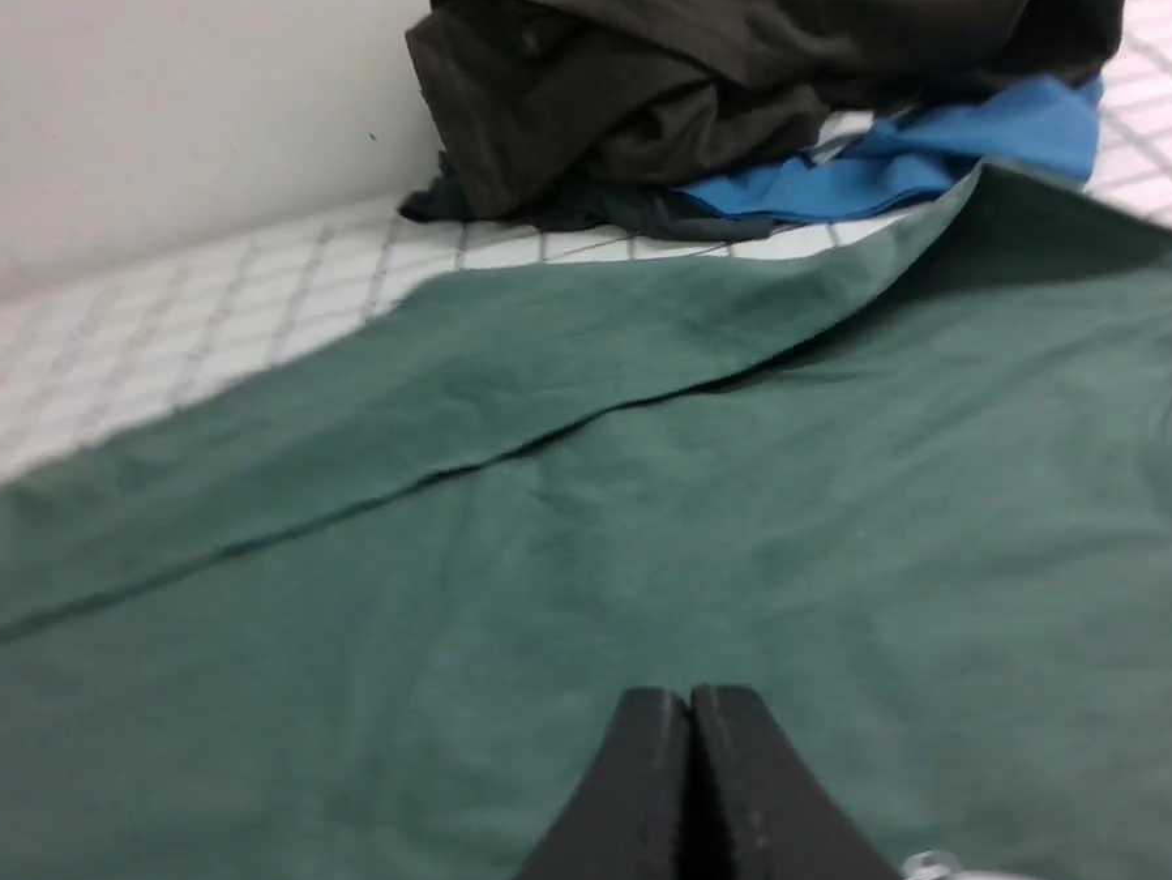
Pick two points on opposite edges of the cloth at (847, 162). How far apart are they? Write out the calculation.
True size ≈ 19.6 cm
Endpoints: (680, 188), (1098, 125)
Size in pixels = sqrt((1098 - 680)^2 + (188 - 125)^2) = 423 px
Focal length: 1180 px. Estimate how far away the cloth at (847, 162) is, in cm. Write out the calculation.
Depth = focal length * true size / size in pixels = 1180 * 19.6 / 423 = 54.7 cm
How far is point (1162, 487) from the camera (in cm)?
35.3
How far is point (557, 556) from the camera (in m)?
0.406
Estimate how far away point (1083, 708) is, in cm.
29.6
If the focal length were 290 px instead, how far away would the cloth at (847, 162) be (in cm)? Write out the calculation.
Depth = focal length * true size / size in pixels = 290 * 19.6 / 423 = 13.4 cm
